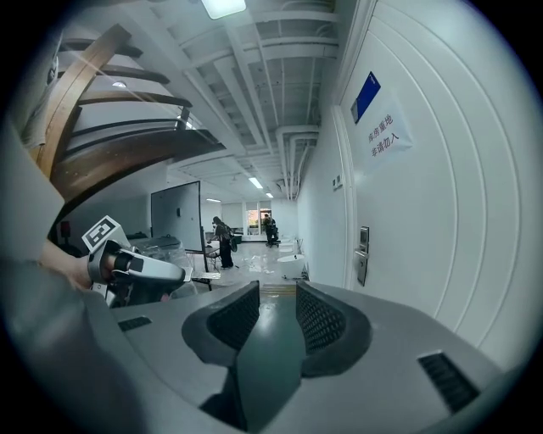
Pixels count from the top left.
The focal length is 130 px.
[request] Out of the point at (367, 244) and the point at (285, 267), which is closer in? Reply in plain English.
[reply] The point at (367, 244), by the look of it.
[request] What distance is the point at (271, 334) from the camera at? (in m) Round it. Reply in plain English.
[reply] Approximately 1.1 metres.
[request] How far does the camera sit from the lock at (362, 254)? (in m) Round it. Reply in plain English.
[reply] Maybe 0.5 metres.
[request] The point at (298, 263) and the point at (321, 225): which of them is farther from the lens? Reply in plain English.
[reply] The point at (298, 263) is the farther one.
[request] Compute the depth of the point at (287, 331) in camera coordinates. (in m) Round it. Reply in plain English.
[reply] I'd say 1.2 metres.
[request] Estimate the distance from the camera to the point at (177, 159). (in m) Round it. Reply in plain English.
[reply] Looks like 1.9 metres.
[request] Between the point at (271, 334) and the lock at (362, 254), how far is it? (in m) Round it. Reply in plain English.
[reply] Around 1.3 metres.
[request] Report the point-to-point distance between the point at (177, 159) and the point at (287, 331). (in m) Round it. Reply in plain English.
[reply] Straight line: 3.2 metres.
